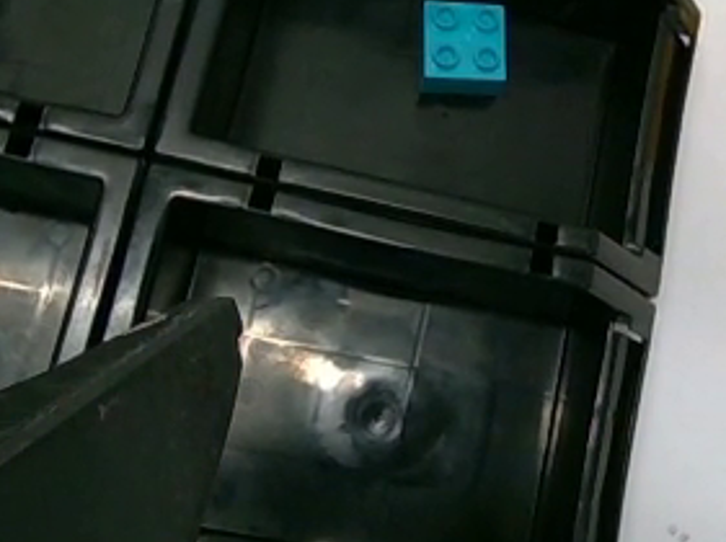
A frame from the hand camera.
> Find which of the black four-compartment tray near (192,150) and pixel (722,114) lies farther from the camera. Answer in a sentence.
Pixel (722,114) is the farther one.
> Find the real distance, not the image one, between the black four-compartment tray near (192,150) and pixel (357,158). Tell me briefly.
Straight line: 10 centimeters.
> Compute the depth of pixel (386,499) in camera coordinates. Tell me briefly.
About 38 centimeters from the camera.
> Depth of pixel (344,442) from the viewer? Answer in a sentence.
That's 39 centimeters.
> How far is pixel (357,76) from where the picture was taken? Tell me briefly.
Around 41 centimeters.
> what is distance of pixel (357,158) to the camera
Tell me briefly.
Maybe 40 centimeters.
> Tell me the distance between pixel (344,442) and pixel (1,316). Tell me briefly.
Best guess: 13 centimeters.
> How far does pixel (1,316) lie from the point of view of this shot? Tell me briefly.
Roughly 39 centimeters.
